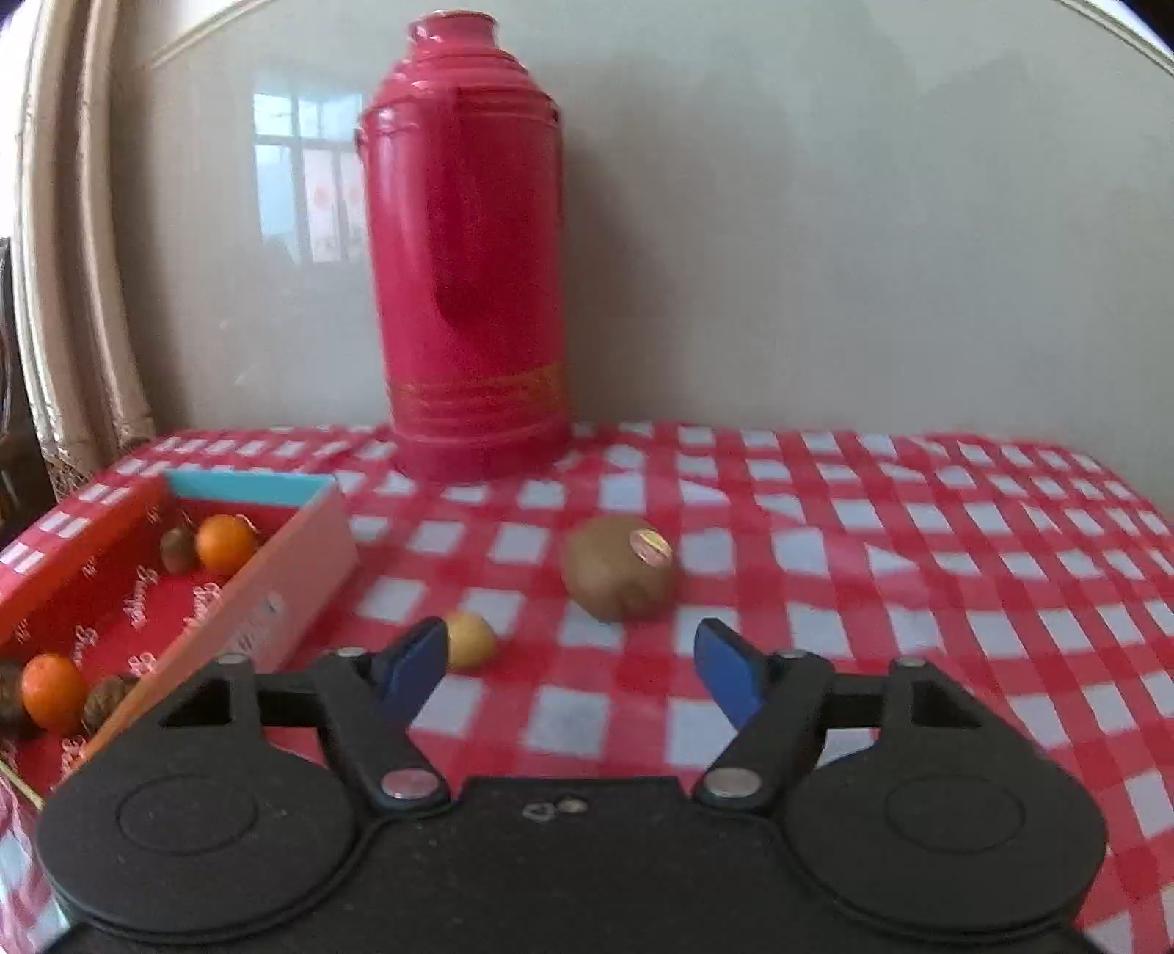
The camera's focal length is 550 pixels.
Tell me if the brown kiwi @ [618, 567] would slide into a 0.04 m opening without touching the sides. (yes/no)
No
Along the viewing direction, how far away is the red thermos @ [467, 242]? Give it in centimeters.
30.3 cm
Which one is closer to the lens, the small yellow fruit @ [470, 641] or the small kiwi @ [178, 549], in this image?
The small yellow fruit
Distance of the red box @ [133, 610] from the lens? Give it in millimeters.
254 mm
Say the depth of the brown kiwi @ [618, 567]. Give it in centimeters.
24.2 cm
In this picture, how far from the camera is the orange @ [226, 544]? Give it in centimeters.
27.6 cm
